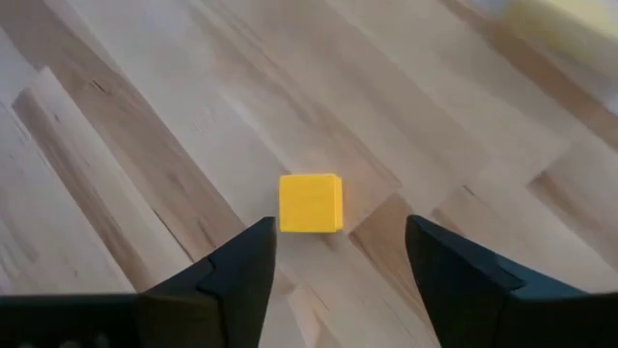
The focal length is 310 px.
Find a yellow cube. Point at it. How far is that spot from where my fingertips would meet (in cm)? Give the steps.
Where the fingertips would meet: pixel (345, 228), depth ≈ 10.9 cm
Yellow cube: pixel (312, 191), depth ≈ 16.1 cm
Forward = object depth − fingertip depth = 16.1 − 10.9 = 5.2 cm
Right of the fingertips ≈ -1.2 cm
Down from the fingertips ≈ -1.0 cm
Straight-line distance = √(forward² + right² + down²) = √(5.2² + (-1.2)² + (-1.0)²) = 5.4 cm
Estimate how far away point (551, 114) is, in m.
0.170
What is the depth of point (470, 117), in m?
0.178
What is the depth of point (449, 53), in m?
0.185
